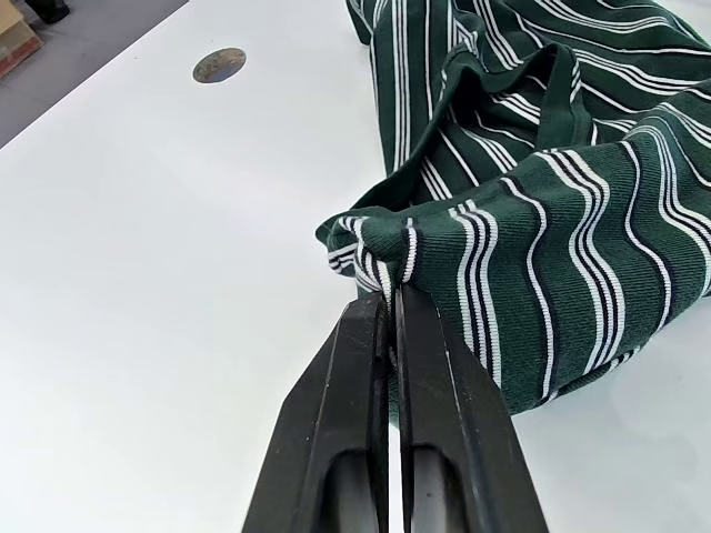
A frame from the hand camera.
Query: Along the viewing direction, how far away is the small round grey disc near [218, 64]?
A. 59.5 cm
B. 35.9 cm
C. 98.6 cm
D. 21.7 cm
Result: B
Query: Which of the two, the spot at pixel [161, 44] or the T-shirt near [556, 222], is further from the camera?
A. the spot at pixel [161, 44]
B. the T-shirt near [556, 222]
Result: A
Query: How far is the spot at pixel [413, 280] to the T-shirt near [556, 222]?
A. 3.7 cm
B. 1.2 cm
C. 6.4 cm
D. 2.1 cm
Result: C
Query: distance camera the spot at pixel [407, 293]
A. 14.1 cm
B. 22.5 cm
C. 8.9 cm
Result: C
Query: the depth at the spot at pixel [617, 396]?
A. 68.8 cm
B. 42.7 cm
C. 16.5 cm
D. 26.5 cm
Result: C
